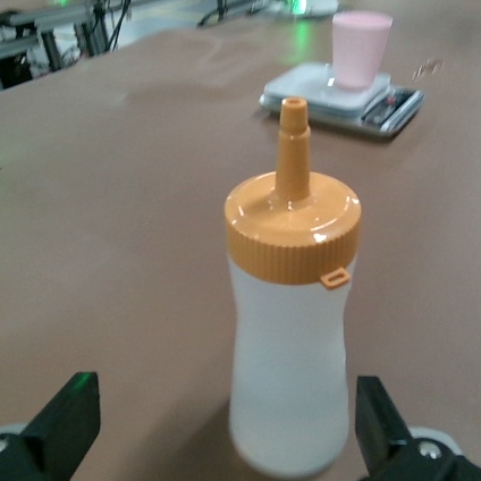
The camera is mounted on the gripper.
Should the operator aim the camera further right or left to push the cup out of the frame sooner?
A: left B: right
A
Hooking the cup and towing it leftward across the picture would take it which way, away from the centre or toward the centre?
A: toward the centre B: away from the centre
A
